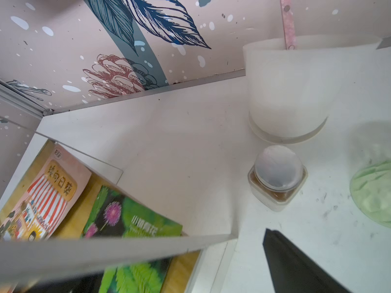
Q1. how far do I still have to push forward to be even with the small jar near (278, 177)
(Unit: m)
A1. Something like 0.067m.

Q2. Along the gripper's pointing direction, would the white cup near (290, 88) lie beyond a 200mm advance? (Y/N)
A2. N

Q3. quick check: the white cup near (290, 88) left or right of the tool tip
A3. Going by the photo, right.

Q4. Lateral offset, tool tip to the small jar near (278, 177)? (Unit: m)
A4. 0.088m right, more or less.

